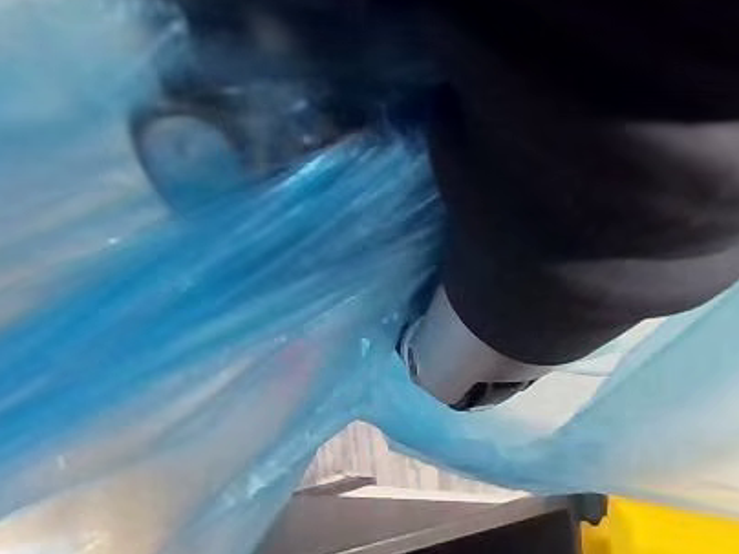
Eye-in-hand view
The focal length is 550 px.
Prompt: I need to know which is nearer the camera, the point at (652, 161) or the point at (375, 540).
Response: The point at (652, 161) is the nearer one.

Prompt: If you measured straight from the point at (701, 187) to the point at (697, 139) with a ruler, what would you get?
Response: Approximately 0.7 cm.

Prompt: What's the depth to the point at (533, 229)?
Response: 7.5 cm or so.

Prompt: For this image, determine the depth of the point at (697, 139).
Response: It's roughly 6.0 cm from the lens.

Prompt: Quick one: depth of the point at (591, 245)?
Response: 7.2 cm, roughly.

